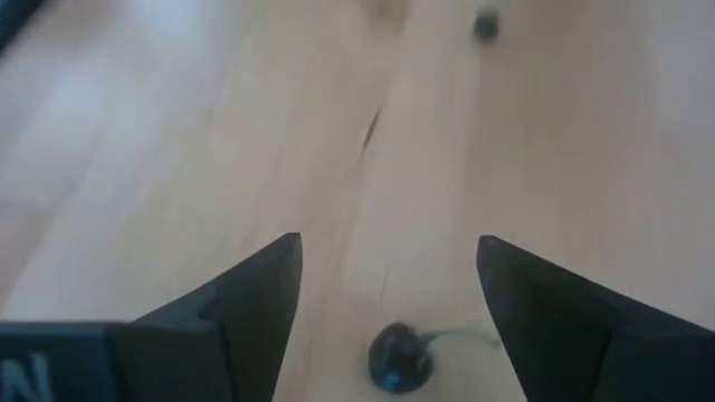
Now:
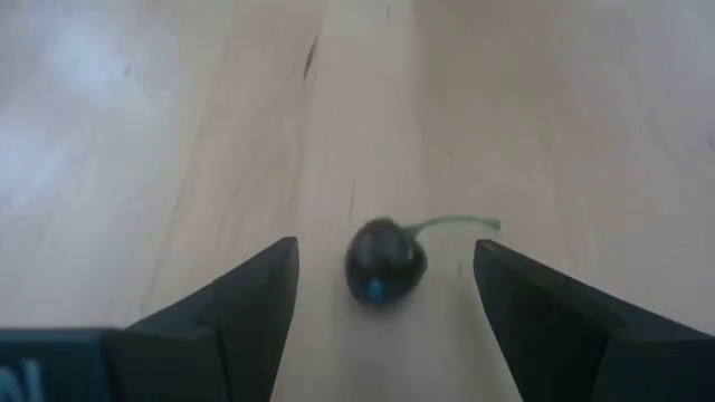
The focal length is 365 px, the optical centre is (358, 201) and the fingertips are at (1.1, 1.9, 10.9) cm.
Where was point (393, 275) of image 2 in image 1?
[408, 372]
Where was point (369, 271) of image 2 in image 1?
[386, 368]
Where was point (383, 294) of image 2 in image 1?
[394, 387]
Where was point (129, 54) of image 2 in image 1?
[215, 88]
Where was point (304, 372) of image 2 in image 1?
out of view
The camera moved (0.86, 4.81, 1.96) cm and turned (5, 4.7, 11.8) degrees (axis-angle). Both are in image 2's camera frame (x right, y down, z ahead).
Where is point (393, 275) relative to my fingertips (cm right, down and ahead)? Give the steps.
In image 1: (408, 372)
Lens distortion: small
Corrected for the turn = (408, 372) rotated by (-5, -4.7, -11.8) degrees = (418, 399)
Shift in y = 399 - 275 = 124 px
Pixels from centre = 399 - 201 = 198 px
Depth = (focal length · move down - pixels from centre · move ahead) / shift = (365 · 4.81 - 198 · 1.96) / 124 = (1755.65 - 388.08) / 124 = 1367.57 / 124 = 11.0 cm
Right of the camera = (x - centre x) · depth / focal length = (393 - 358) · 11.0 / 365 = 1.1 cm
Down from the camera = (y - centre y) · depth / focal length = (275 - 201) · 11.0 / 365 = 2.2 cm
From the fingertips = (right, down, depth) - fingertips = (1.1, 2.2, 11.0) - (1.1, 1.9, 10.9) = (0.0, 0.3, 0.1) cm
Between the fingers? yes
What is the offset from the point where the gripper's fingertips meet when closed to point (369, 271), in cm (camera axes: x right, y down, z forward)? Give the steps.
In image 1: (386, 368)
Lens distortion: small
Corrected for the turn = (386, 368) rotated by (-5, -4.7, -11.8) degrees = (395, 400)
Shift in y = 400 - 271 = 129 px
Pixels from centre = 400 - 201 = 199 px
Depth = (focal length · move down - pixels from centre · move ahead) / shift = (365 · 4.81 - 199 · 1.96) / 129 = (1755.65 - 390.04) / 129 = 1365.61 / 129 = 10.6 cm
Right of the camera = (x - centre x) · depth / focal length = (369 - 358) · 10.6 / 365 = 0.3 cm
Down from the camera = (y - centre y) · depth / focal length = (271 - 201) · 10.6 / 365 = 2.0 cm
From the fingertips = (right, down, depth) - fingertips = (0.3, 2.0, 10.6) - (1.1, 1.9, 10.9) = (-0.8, 0.1, -0.3) cm
Between the fingers? yes
